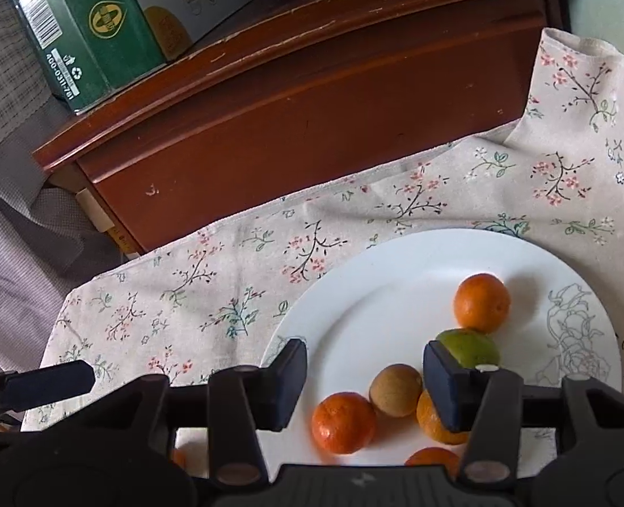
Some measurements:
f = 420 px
### I need to know which is nearer the camera, point (393,160) or point (507,11).
point (507,11)

### Tell which is farther away: the white plate at (367,299) or point (577,362).
white plate at (367,299)

### Quick one: depth of point (457,33) (inches)? No need to be exact. Just the number.
11

### Is point (343,404) nearer the camera than point (526,92), or is it the reverse?
point (343,404)

### Point (193,119) — depth (inches)? No need to be exact. Just the number.
13

### Checking: how far is the white plate at (367,299) from point (526,92) (inches)? No need to be exact. Just the number.
8

